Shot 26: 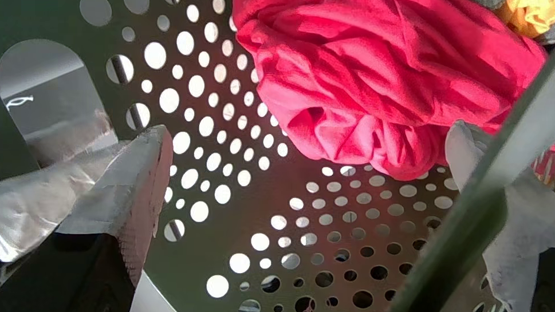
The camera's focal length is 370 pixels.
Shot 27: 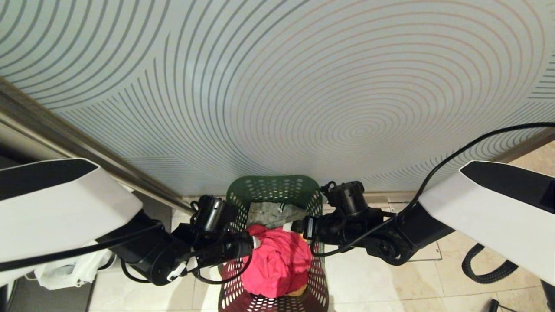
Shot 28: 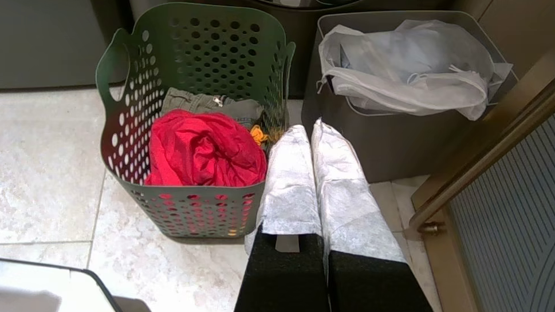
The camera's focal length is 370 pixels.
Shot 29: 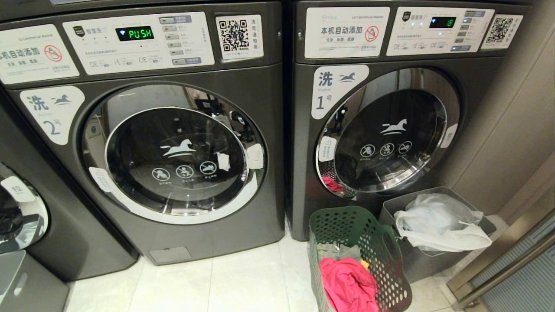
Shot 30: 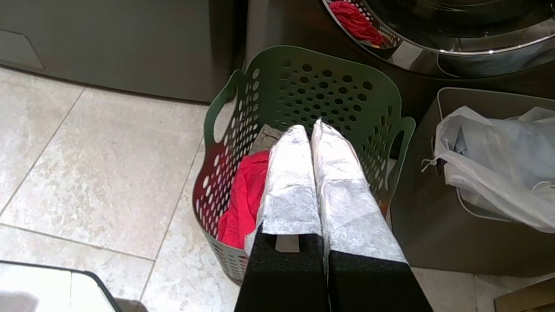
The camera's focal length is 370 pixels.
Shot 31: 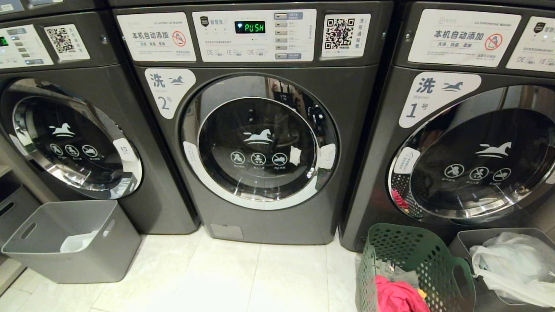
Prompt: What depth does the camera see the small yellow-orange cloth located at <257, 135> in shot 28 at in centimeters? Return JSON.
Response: {"result_cm": 79.1}

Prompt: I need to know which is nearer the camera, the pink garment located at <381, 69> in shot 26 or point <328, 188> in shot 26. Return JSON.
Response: {"result": "pink garment located at <381, 69> in shot 26"}

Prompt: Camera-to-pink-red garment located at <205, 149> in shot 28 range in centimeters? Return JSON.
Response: {"result_cm": 68.3}

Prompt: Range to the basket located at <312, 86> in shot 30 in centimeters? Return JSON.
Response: {"result_cm": 72.9}

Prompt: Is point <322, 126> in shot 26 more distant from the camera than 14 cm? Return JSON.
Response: {"result": true}

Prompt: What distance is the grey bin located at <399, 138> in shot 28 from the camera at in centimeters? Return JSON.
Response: {"result_cm": 71.7}

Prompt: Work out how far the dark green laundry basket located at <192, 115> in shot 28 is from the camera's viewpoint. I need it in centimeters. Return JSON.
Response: {"result_cm": 72.6}

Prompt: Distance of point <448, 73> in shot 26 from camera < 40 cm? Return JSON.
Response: {"result": true}

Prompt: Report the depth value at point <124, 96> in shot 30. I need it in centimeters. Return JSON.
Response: {"result_cm": 95.0}

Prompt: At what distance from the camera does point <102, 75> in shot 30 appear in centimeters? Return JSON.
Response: {"result_cm": 90.0}

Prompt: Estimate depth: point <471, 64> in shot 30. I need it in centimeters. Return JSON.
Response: {"result_cm": 64.2}

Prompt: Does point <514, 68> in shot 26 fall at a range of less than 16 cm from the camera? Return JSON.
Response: {"result": false}

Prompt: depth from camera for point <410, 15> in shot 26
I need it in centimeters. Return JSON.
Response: {"result_cm": 23.8}

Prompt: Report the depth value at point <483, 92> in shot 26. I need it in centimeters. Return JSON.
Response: {"result_cm": 25.6}

